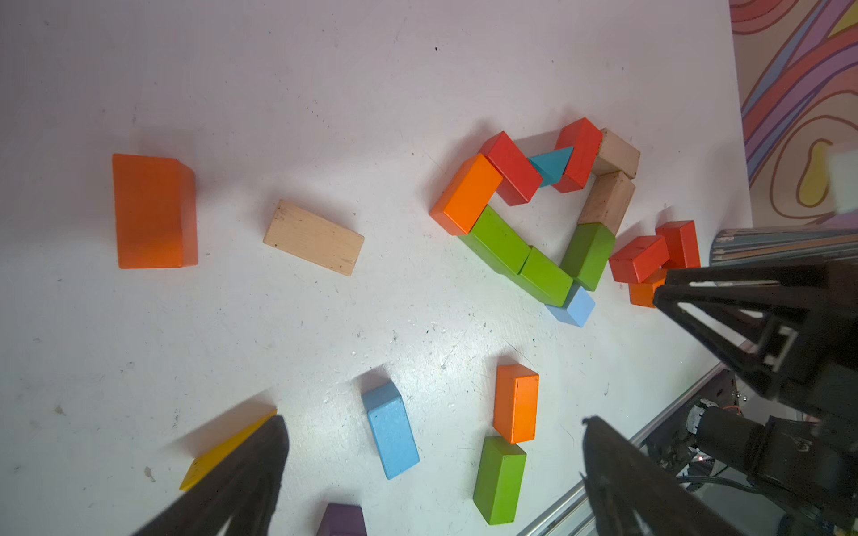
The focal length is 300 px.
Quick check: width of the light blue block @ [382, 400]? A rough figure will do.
0.03 meters
